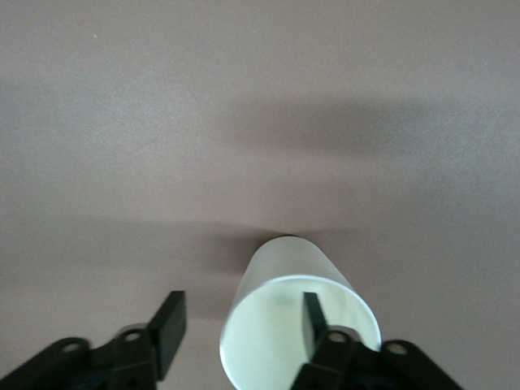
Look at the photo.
The cup at [262, 345] is positioned to the gripper's right.
In gripper coordinates, the vertical delta from the gripper's pointing axis to the cup at [262, 345] is 1.1 in down.
Counting only the direction the gripper points, the cup at [262, 345] is ahead of the jaw tips by 0.8 in.
